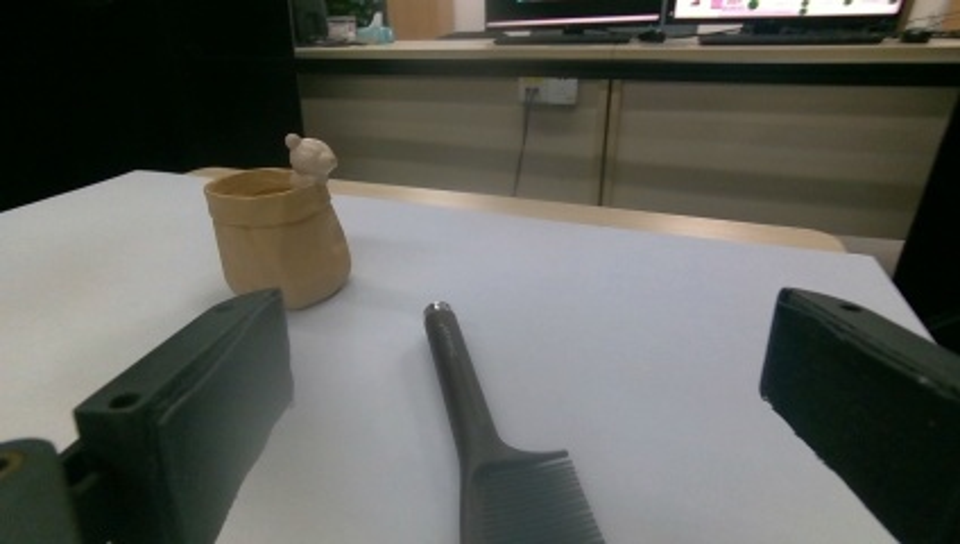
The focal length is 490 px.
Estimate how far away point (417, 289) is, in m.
0.343
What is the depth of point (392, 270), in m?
0.367
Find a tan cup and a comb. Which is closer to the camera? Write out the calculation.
Tan cup: at (281, 241), depth ~ 30.0 cm
Comb: at (524, 506), depth ~ 18.1 cm
Comparison: 18.1 < 30.0
Closer to the camera: comb
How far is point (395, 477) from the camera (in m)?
0.204
